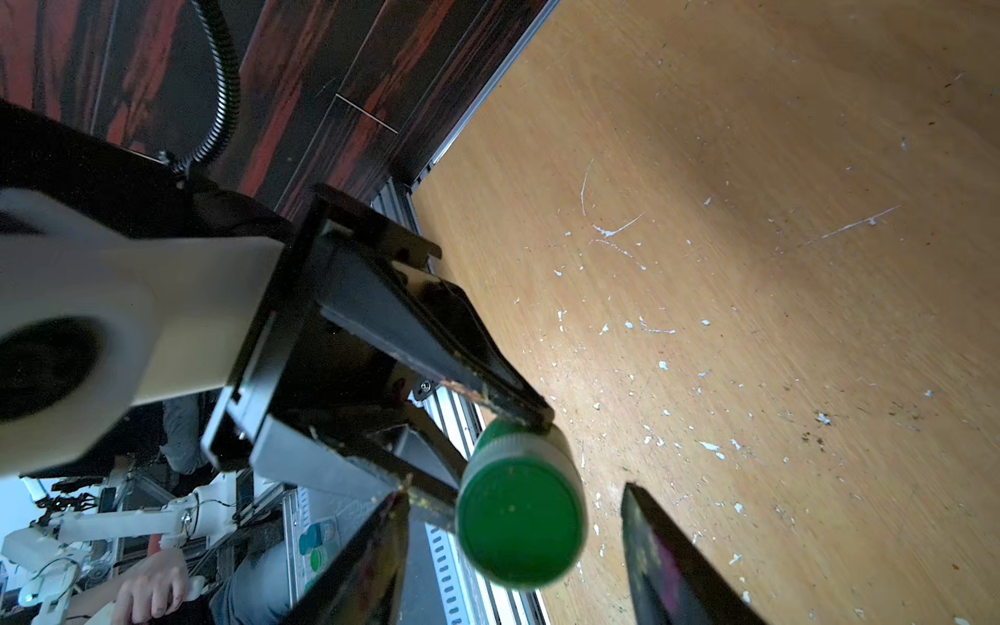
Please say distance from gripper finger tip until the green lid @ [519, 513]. 0.016 meters.
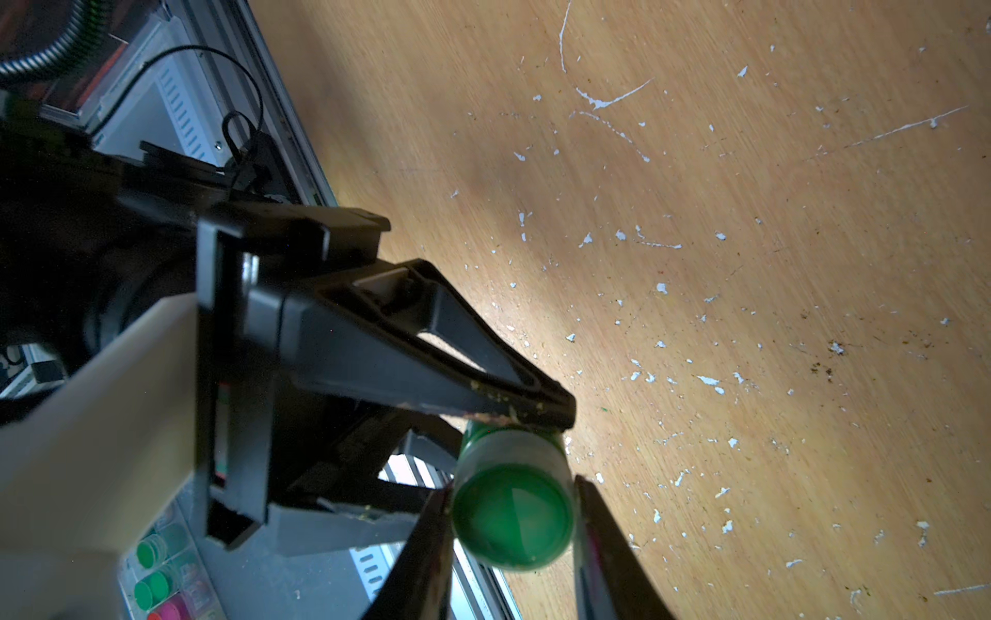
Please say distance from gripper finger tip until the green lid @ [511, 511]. 0.014 meters.
